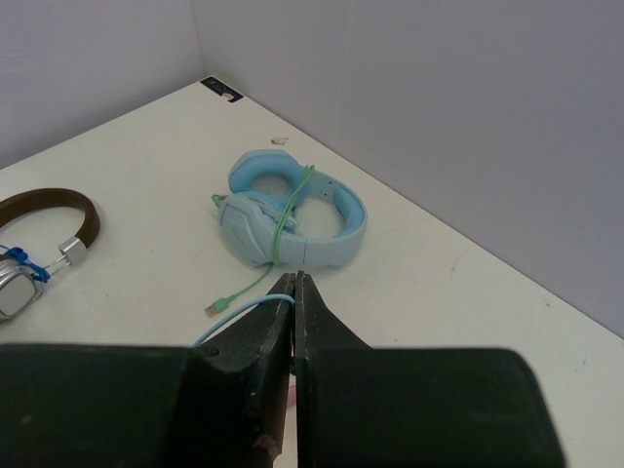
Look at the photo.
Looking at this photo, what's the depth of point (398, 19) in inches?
About 18.6 in.
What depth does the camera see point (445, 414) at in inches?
About 1.2 in.
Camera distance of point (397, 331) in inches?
About 19.2 in.
